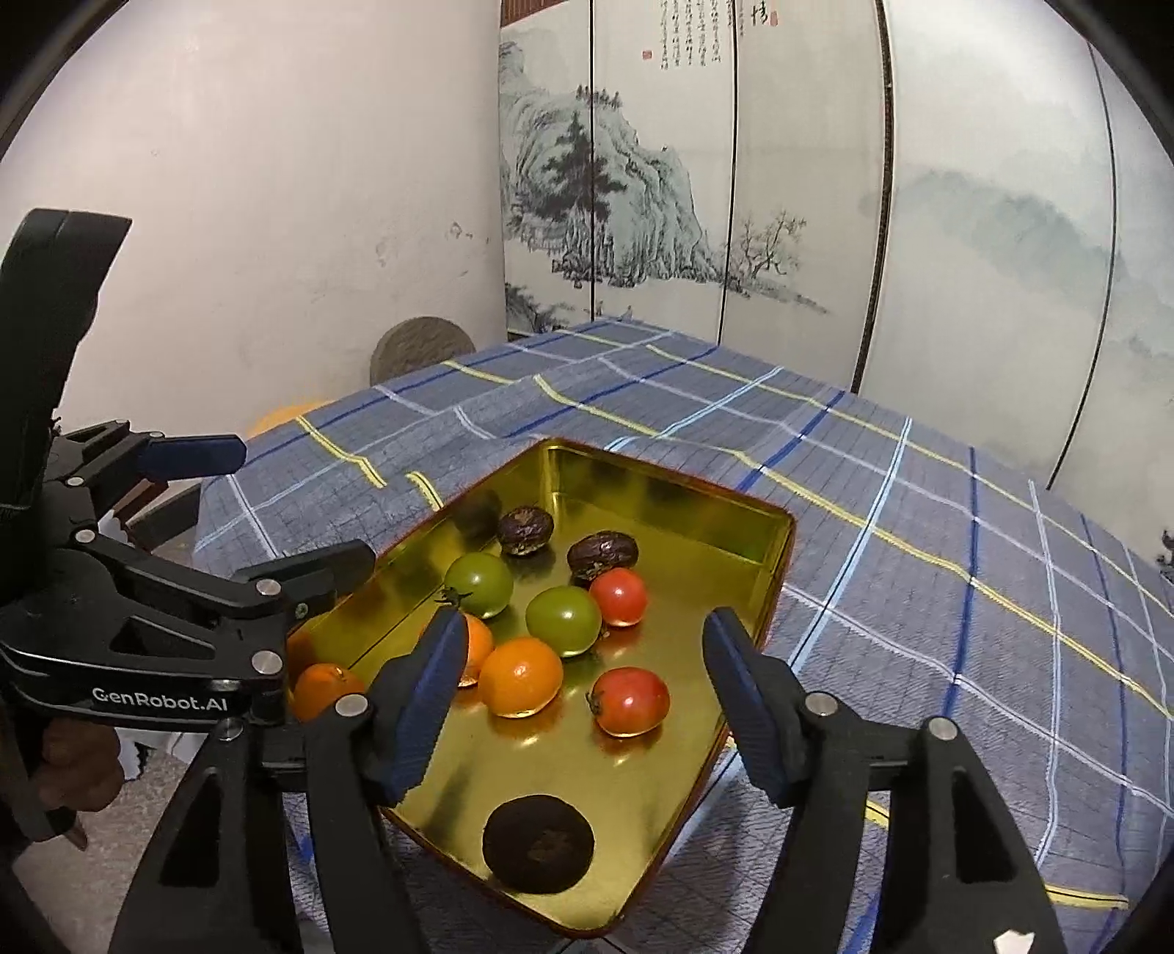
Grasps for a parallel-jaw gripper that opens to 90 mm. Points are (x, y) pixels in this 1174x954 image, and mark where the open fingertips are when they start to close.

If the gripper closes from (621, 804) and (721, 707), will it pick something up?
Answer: No

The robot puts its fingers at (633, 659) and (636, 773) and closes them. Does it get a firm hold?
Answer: Yes

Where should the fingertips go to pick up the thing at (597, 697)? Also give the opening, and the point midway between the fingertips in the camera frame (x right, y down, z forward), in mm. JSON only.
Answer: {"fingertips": [[575, 757], [679, 673]], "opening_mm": 67, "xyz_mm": [22, 98, 188]}

